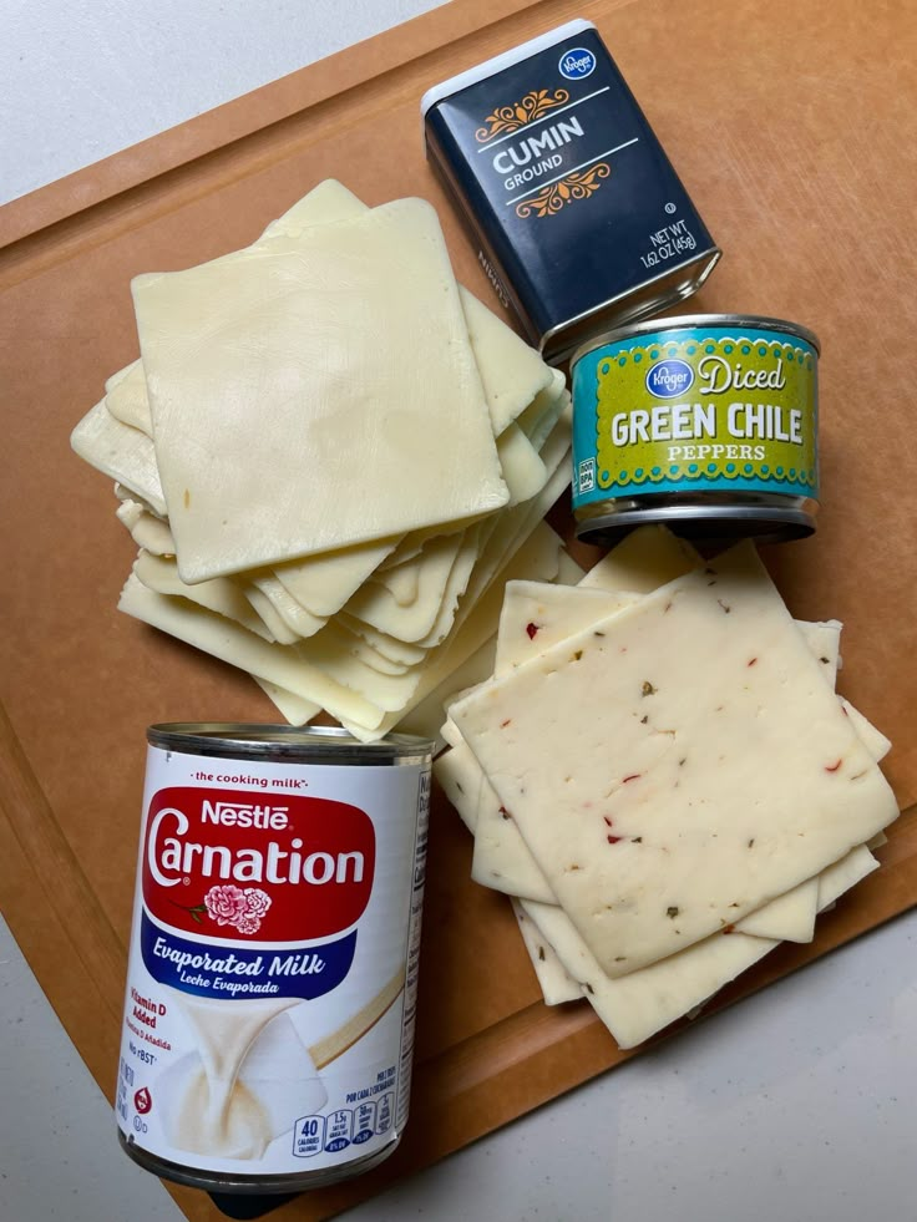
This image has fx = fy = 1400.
The distance between the lens and the pepper jack cheese slice at (679, 765) is 14.7 inches.
The maximum extent of the cumin spice container at (566, 189) is roughly 3.1 inches.
A ruler laid along the green and yellow can label at (695, 414) would read about 2.3 inches.
The cumin spice container at (566, 189) measures 2.2 inches across.
The round metal can at (273, 954) measures 2.6 inches across.
